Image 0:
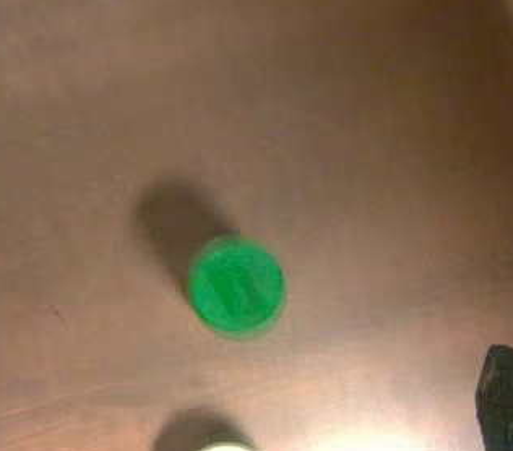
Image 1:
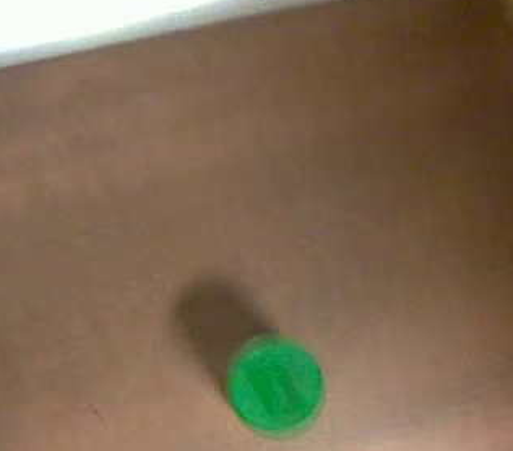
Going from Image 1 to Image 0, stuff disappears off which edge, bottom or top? top
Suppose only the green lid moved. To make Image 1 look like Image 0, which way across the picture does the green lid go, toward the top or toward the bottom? toward the top
